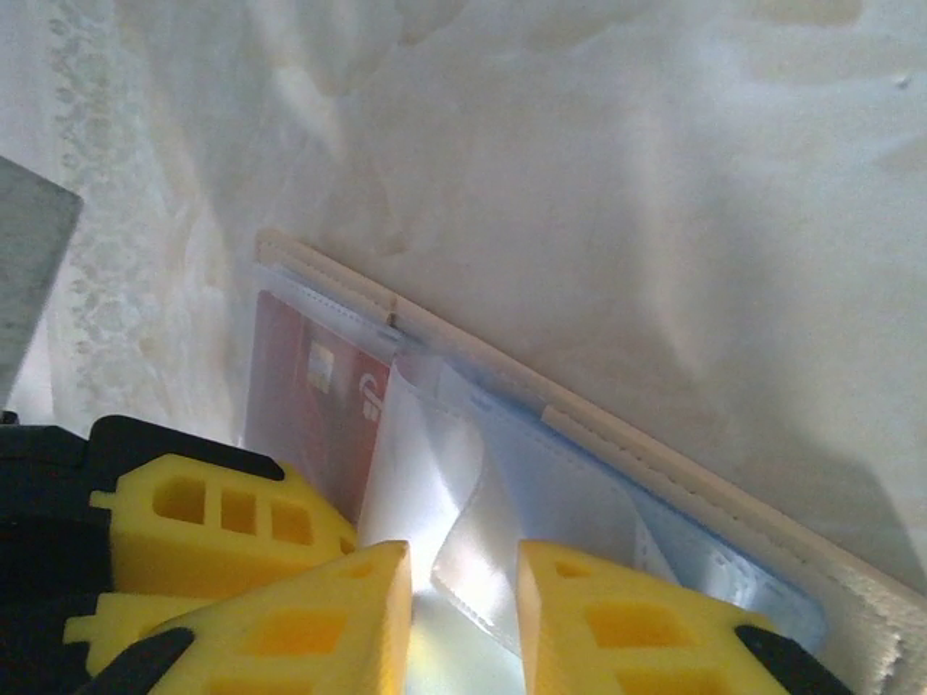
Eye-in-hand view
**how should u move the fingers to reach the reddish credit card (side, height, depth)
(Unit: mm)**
38 millimeters to the left; 0 millimeters up; 58 millimeters forward.

